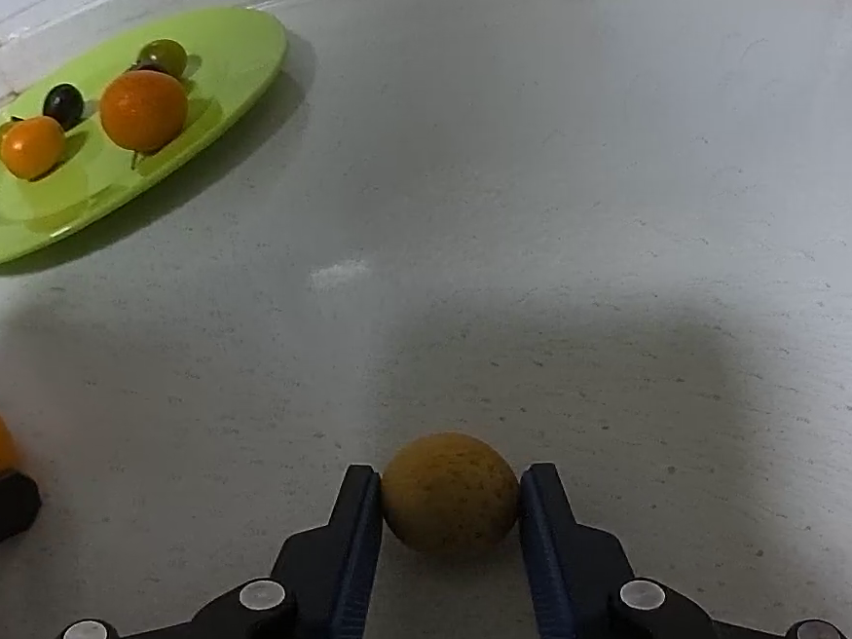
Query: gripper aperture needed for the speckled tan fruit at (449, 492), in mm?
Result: ~25 mm.
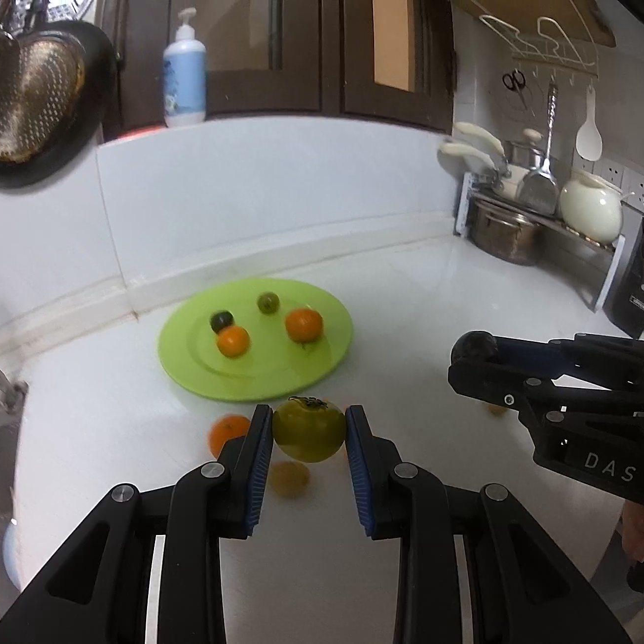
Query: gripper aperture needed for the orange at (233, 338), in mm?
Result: ~34 mm.
